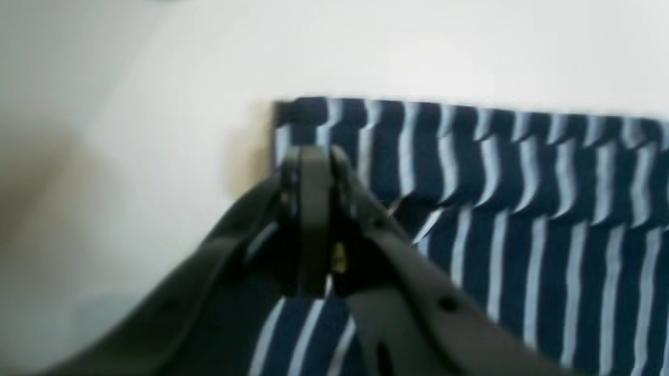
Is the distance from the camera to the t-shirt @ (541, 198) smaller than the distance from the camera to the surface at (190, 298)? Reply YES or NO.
NO
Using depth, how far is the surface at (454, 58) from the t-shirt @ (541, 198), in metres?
0.111 m
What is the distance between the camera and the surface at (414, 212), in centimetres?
24.1 cm
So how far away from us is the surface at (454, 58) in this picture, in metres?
0.251 m
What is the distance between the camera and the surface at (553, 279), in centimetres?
25.1 cm
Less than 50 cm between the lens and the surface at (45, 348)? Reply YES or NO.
YES
